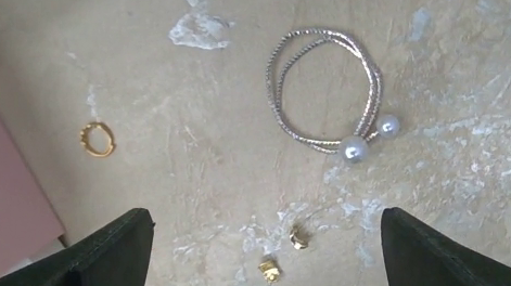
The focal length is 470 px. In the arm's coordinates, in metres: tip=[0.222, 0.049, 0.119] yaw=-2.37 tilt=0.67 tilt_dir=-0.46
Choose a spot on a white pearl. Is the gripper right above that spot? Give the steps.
White pearl: pixel (352, 150)
Spot straight below the gripper: (320, 144)
Offset right in the image ≈ 0.017 m
Offset up in the image ≈ 0.000 m
Image right, in the arm's axes = (cos(yaw), sin(yaw)) = (cos(-2.37), sin(-2.37)) = (-0.717, -0.697)
Image up, in the arm's axes = (-sin(yaw), cos(yaw)) = (0.697, -0.717)
Move = offset right * image right + offset up * image up = 0.017 * (-0.717, -0.697) + 0.000 * (0.697, -0.717) = (-0.012, -0.012) m
New position = tip + move = (0.222, 0.049) + (-0.012, -0.012) = (0.210, 0.037) m
Distance to move = sqrt((-0.012)^2 + (-0.012)^2) = 0.017 m
Lined up (within 0.02 m)? 0.017 < 0.02, so yes
